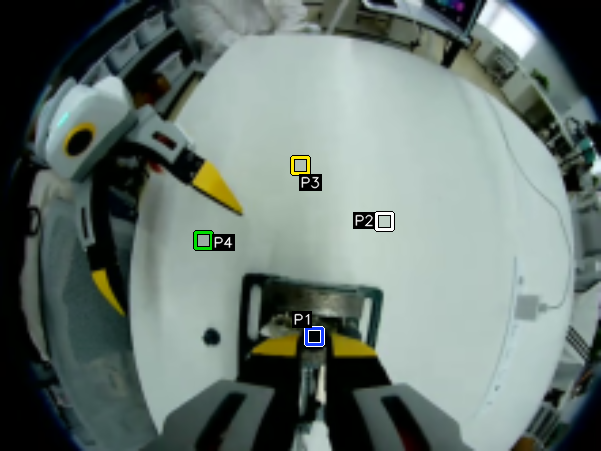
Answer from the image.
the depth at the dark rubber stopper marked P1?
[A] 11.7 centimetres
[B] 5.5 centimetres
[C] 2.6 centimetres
A
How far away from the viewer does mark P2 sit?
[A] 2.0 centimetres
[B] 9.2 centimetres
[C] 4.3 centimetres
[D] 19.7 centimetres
D
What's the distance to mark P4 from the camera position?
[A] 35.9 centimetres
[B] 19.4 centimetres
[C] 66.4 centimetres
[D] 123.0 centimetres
B
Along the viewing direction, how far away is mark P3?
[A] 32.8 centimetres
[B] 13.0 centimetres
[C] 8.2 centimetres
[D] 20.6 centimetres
D
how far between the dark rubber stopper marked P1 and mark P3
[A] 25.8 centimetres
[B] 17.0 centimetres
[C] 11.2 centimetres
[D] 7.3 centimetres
B
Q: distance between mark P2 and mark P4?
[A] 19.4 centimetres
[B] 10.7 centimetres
A
